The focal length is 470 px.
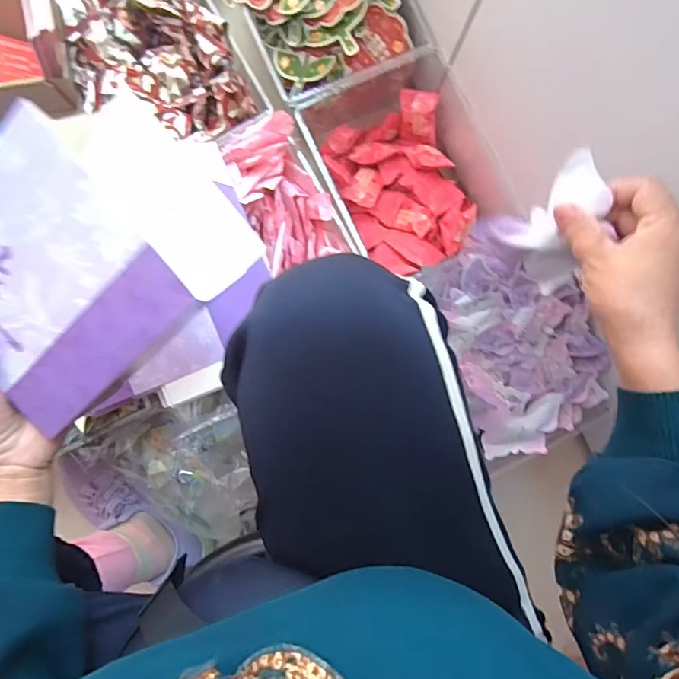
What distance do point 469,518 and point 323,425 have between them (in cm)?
12.1

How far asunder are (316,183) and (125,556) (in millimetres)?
483

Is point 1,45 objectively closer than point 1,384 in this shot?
No

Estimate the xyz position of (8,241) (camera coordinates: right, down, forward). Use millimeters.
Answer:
(-215, -64, 307)

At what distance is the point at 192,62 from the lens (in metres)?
0.55

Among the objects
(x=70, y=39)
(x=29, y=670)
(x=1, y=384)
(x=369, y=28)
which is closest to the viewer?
(x=29, y=670)

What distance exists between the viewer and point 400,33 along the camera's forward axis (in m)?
0.60

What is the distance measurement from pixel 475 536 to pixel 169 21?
60.0 cm

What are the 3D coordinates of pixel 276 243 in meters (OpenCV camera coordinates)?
(-0.074, -0.113, 0.556)

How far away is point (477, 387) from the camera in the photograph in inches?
22.58

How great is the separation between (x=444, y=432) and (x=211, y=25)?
0.52 meters

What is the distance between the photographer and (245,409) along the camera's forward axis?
0.33 metres

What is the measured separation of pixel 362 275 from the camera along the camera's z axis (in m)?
0.29

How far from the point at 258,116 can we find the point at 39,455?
0.44 m

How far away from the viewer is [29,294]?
315 mm

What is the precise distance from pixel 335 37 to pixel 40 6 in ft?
1.04

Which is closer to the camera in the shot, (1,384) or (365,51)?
(1,384)

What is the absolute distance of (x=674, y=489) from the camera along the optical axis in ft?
0.96

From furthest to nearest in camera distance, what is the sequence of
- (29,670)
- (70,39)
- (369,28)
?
(369,28) → (70,39) → (29,670)

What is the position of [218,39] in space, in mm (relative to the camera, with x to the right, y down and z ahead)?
(-140, -344, 543)

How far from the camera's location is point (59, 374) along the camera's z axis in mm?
332

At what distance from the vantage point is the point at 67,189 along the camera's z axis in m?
0.28

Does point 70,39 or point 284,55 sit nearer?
point 70,39
